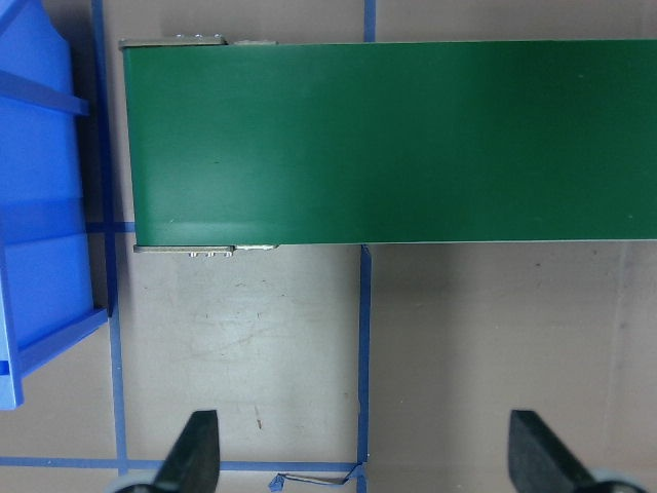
Roughly how far is point <620, 475> from point <338, 203> in the actual scene? Roughly is fine. Answer: 16 in
Can you tell how far point <338, 203> is from the camera? Roughly is fine. Answer: 15 in
Does point <42, 447> sit beyond the 7.7 in mark from the camera? Answer: yes
How much is the distance from point <372, 27> to point <484, 260>? Roughly is fine. Answer: 9 in
